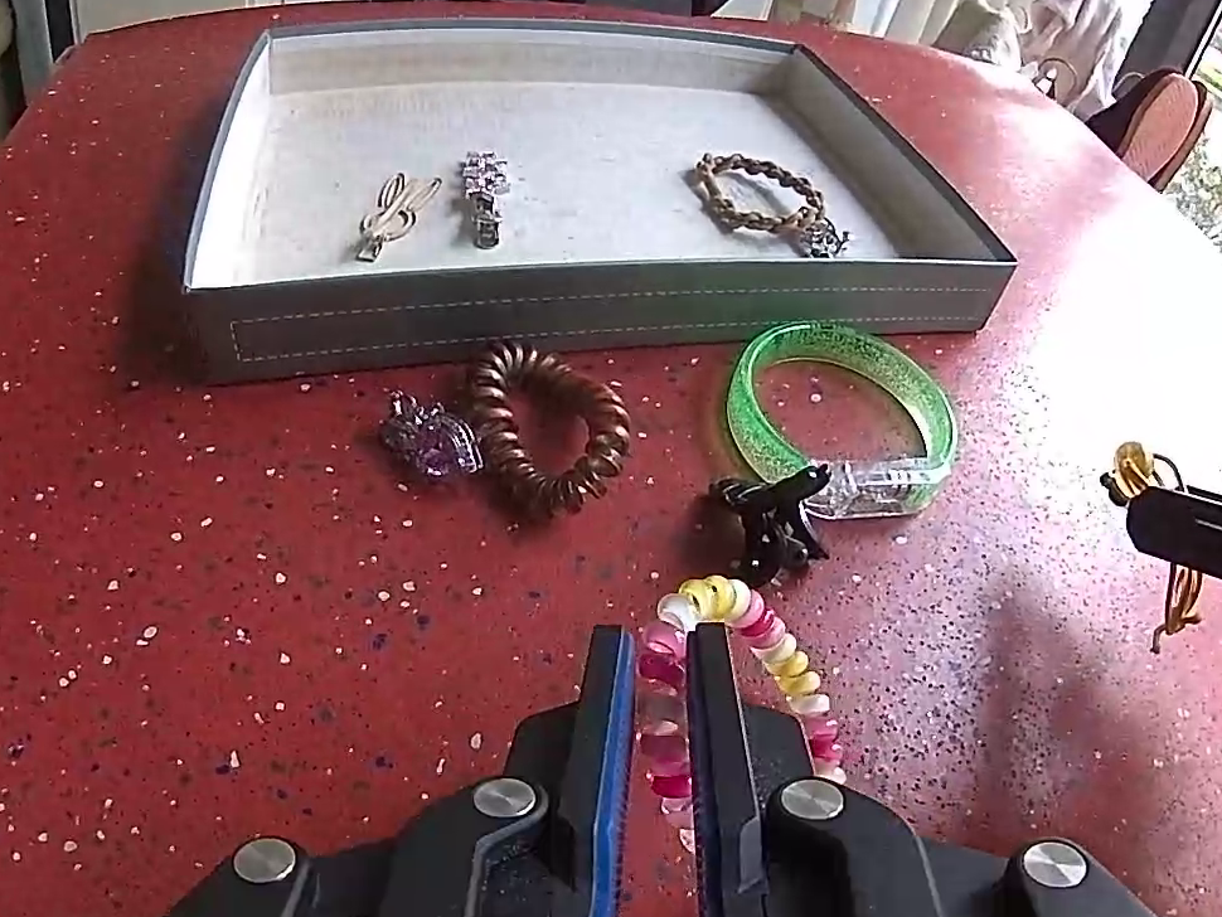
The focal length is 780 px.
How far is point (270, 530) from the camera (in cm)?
18.2
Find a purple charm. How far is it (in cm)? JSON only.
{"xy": [435, 441], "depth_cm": 19.7}
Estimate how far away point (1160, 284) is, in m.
0.387
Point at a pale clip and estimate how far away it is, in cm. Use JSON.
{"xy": [393, 210], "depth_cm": 26.8}
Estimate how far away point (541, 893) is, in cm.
6.8
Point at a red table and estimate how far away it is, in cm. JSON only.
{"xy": [88, 658], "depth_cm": 14.7}
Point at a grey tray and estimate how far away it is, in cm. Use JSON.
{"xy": [592, 311], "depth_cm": 23.1}
